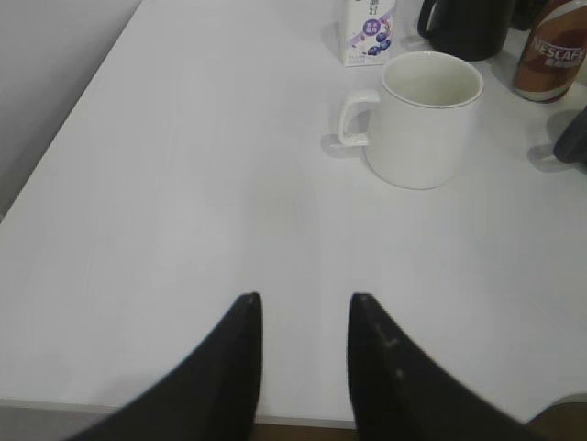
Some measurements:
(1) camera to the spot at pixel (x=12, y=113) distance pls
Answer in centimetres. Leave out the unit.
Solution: 52.3
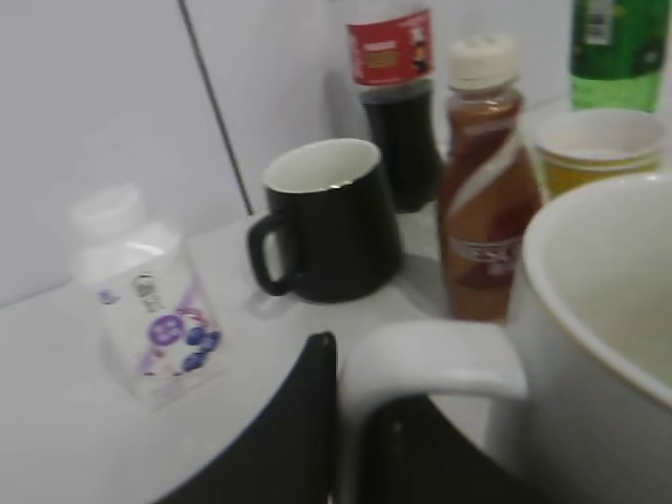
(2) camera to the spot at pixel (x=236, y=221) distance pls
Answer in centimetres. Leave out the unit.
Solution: 49.4
